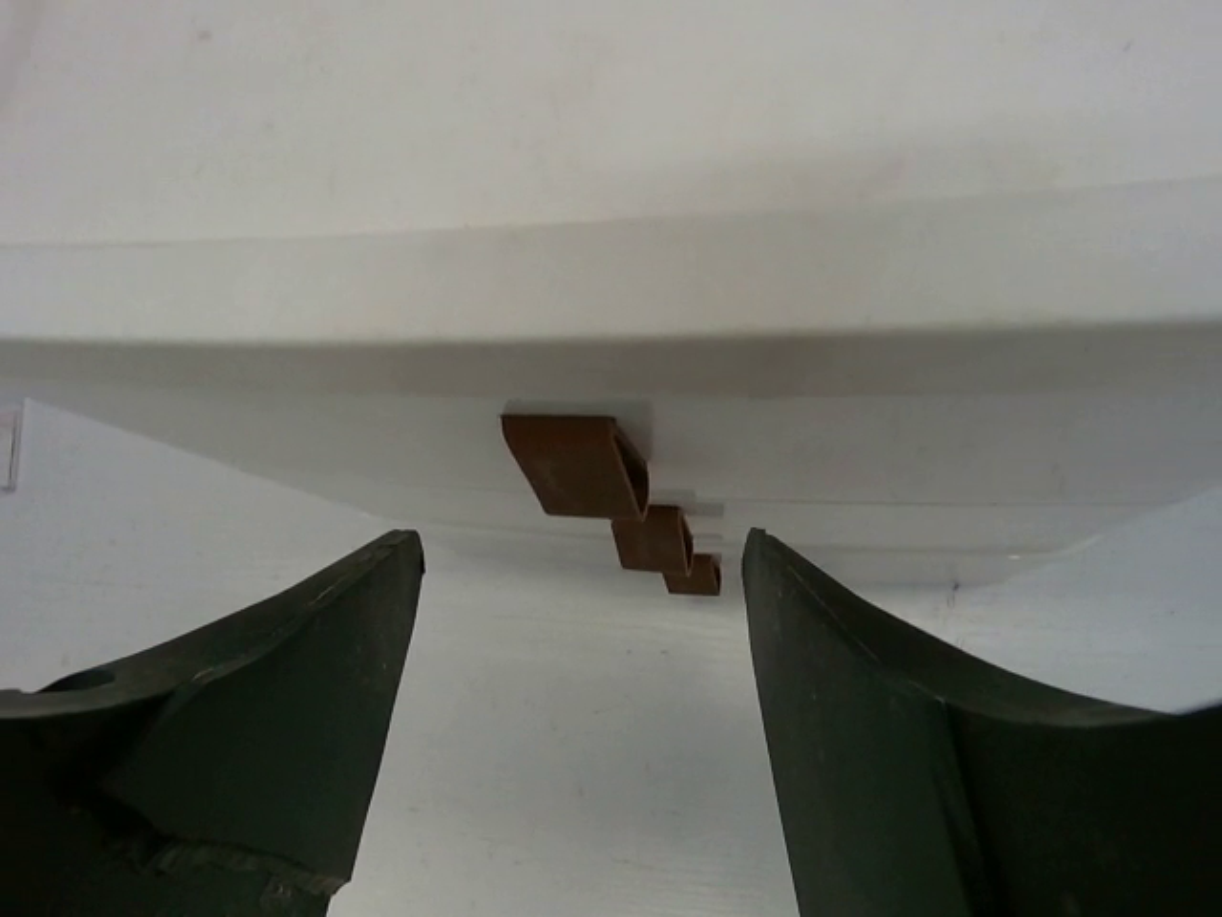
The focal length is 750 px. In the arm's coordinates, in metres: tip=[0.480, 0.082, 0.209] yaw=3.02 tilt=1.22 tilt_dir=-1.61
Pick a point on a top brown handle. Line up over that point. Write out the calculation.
Top brown handle: pixel (571, 463)
Going straight down, the gripper lands at: (699, 641)
Offset right in the image ≈ 0.005 m (measured in the arm's xy plane; from this camera angle, the point appears left of the landing spot)
Offset up in the image ≈ 0.012 m
Image right, in the arm's axes = (cos(yaw), sin(yaw)) = (cos(3.02), sin(3.02)) = (-0.993, 0.121)
Image up, in the arm's axes = (-sin(yaw), cos(yaw)) = (-0.121, -0.993)
Move = offset right * image right + offset up * image up = 0.005 * (-0.993, 0.121) + 0.012 * (-0.121, -0.993) = (-0.006, -0.011) m
New position = tip + move = (0.480, 0.082) + (-0.006, -0.011) = (0.474, 0.071) m
Length of the move = sqrt((-0.006)^2 + (-0.011)^2) = 0.013 m
Lined up before the move (within 0.02 m)? 0.013 < 0.02, so yes
